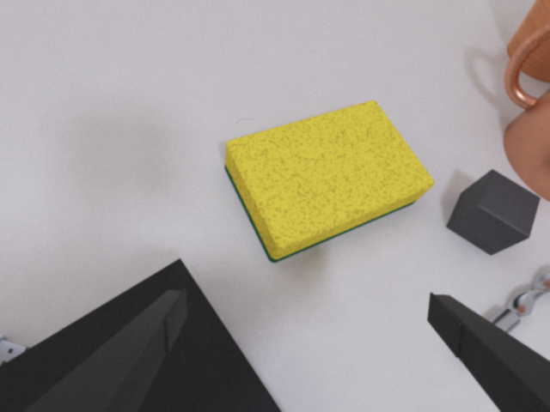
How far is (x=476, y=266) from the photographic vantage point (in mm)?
228

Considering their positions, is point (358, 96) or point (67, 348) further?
point (358, 96)

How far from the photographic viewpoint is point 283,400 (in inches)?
6.87

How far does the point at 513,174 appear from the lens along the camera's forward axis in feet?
0.89

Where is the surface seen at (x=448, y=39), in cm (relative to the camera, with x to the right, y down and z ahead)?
(16.4, -15.8, 33.6)

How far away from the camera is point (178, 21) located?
0.28 metres

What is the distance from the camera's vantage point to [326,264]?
211mm

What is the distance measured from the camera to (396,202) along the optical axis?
0.21 meters

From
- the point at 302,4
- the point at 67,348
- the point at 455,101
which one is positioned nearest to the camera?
the point at 67,348

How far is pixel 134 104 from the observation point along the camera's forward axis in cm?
24.0

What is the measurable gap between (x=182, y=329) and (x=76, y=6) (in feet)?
0.86

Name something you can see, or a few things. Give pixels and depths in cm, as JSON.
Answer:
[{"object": "cube", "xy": [494, 213], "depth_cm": 20.7}, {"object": "sponge", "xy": [323, 177], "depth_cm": 20.5}]

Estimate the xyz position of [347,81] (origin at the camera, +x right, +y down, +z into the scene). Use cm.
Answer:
(5.9, -10.0, 28.6)

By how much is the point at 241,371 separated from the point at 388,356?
88mm

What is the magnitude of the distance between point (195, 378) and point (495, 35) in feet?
1.33

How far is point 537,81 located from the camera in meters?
0.33

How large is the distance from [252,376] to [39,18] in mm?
288

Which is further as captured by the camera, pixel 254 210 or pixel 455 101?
pixel 455 101
